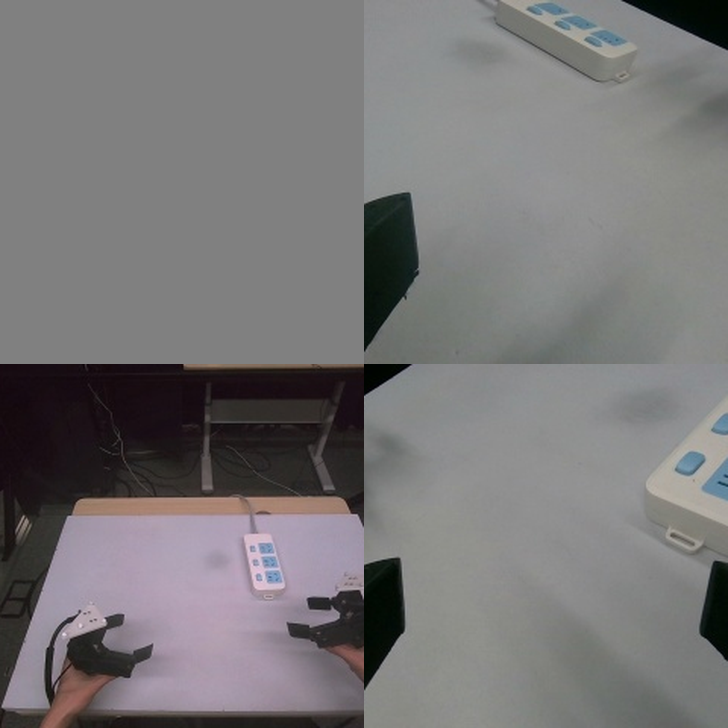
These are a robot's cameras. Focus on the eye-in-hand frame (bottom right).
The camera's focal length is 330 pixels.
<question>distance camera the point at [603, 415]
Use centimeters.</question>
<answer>Approximately 31.3 centimeters</answer>
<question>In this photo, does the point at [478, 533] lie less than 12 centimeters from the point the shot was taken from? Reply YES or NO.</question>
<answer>NO</answer>
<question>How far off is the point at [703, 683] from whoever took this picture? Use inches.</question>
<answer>Approximately 6.7 inches</answer>
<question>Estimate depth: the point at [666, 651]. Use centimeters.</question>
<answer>Approximately 18.2 centimeters</answer>
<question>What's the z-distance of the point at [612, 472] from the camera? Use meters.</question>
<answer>Approximately 0.268 meters</answer>
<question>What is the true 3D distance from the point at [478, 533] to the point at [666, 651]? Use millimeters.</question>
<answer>Approximately 161 millimeters</answer>
